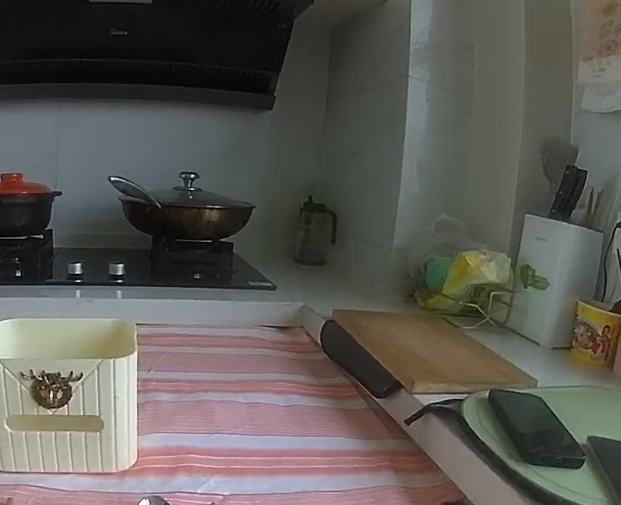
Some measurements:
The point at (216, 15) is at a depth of 123.3 cm.
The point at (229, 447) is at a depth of 53.5 cm.
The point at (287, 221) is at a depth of 159.0 cm.
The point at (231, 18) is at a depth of 124.8 cm.
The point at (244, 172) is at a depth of 152.9 cm.
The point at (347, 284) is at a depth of 124.3 cm.
